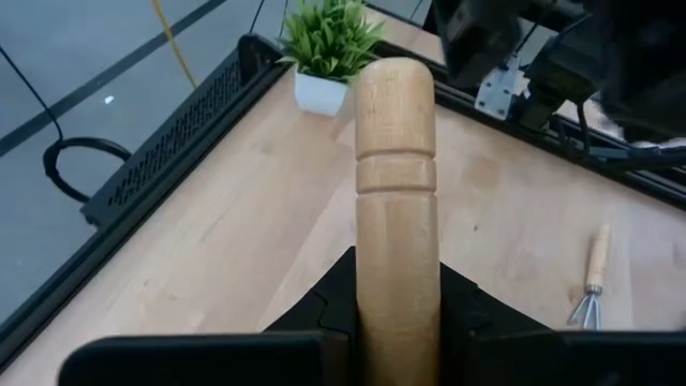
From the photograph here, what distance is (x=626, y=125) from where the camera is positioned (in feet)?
0.35

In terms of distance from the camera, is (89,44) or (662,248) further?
(89,44)

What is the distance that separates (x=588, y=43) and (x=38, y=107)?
1919 mm

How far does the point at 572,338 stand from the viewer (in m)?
0.04

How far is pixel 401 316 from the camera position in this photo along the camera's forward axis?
6.0 cm

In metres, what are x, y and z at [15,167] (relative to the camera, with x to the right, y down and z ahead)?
(-1.242, -0.108, 1.293)

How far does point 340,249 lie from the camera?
0.38m

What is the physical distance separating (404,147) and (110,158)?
5.063 ft

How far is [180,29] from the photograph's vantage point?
189.9cm

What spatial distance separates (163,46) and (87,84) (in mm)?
414

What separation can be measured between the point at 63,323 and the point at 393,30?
0.62 metres

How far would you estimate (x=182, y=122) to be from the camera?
0.77 metres

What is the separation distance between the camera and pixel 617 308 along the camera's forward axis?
0.40 metres

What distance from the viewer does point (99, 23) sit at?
70.94 inches

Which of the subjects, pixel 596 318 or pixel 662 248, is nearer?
pixel 596 318

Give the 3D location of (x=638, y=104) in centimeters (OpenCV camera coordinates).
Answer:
(8.6, -2.7, 10.1)

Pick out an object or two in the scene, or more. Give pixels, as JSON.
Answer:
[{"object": "black perforated rail", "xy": [161, 161]}]

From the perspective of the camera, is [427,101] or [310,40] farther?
[310,40]
